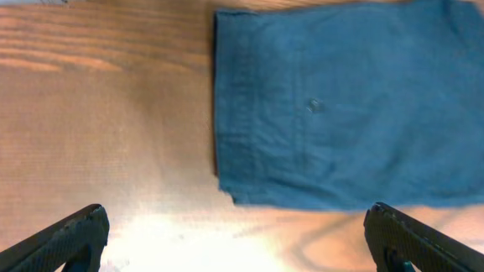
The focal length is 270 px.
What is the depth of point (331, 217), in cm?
33.1
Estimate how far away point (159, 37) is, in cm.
31.0
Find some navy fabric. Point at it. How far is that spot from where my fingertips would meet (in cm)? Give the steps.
Where the fingertips would meet: at (234, 218), depth ≈ 9.5 cm
Navy fabric: at (359, 84), depth ≈ 34.5 cm
Ahead = object depth - fingertip depth = 34.5 - 9.5 = 25.0 cm
Right of the fingertips ≈ 15.6 cm
Down from the fingertips ≈ -8.1 cm
Distance = √(ahead² + right² + down²) = √(25.0² + 15.6² + (-8.1)²) = 30.6 cm
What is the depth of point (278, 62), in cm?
32.6
